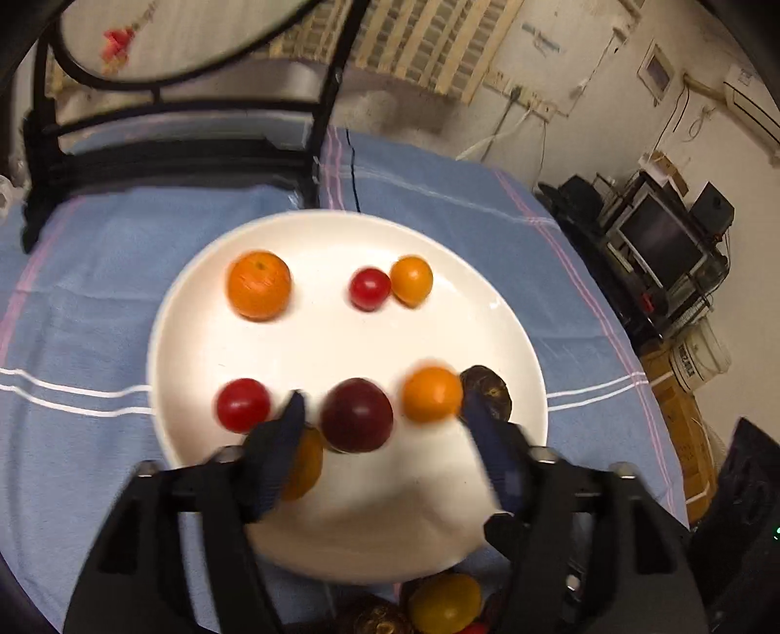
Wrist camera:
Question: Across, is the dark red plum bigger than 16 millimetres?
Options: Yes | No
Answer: Yes

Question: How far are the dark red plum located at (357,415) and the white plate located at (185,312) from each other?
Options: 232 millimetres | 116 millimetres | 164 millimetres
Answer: 116 millimetres

